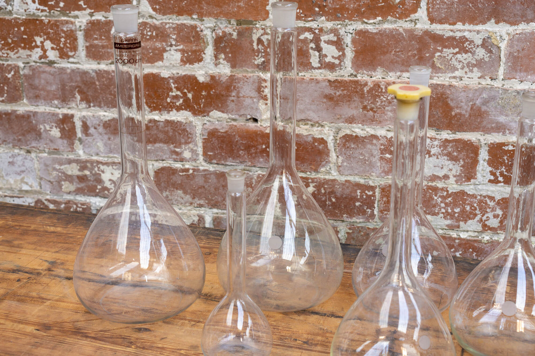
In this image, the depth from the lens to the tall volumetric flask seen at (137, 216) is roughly 110.6 cm.
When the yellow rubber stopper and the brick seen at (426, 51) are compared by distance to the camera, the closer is the yellow rubber stopper.
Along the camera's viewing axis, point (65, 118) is 146.9 cm out.
